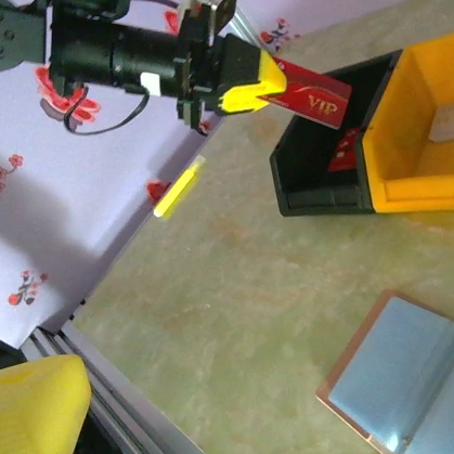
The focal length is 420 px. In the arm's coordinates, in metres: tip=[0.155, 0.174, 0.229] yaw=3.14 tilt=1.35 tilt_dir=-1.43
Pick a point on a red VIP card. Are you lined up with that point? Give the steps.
Red VIP card: pixel (315, 96)
Where the gripper would land, going straight down: below the picture
Offset right in the picture ≈ -0.032 m
Offset up in the picture ≈ 0.334 m
Picture right, in the arm's axes = (cos(yaw), sin(yaw)) = (cos(3.14), sin(3.14)) = (-1.000, 0.002)
Picture up, in the arm's axes = (-sin(yaw), cos(yaw)) = (-0.002, -1.000)
Move = offset right × picture right + offset up × picture up = -0.032 × (-1.000, 0.002) + 0.334 × (-0.002, -1.000) = (0.031, -0.334) m
New position = tip + move = (0.155, 0.174) + (0.031, -0.334) = (0.186, -0.160) m
Distance to move = √(0.031² + (-0.334)²) = 0.335 m
Lined up (within 0.02 m)? 0.335 ≥ 0.02, so no
